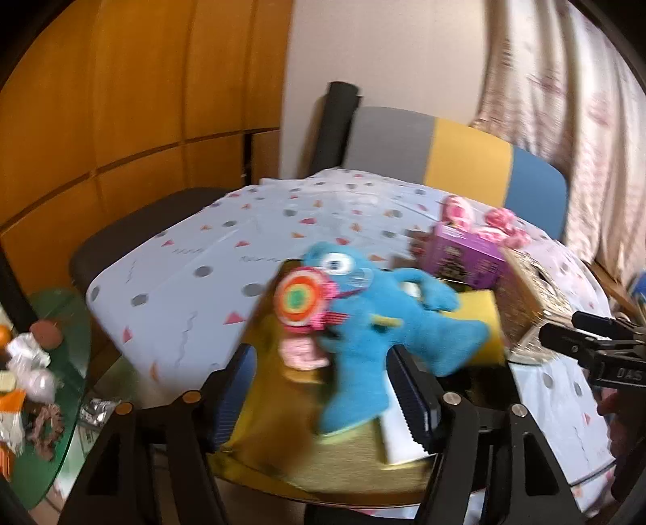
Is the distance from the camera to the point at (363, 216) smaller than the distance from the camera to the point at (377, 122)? Yes
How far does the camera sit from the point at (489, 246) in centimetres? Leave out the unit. 32.3
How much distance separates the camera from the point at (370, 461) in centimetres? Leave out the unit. 17.8
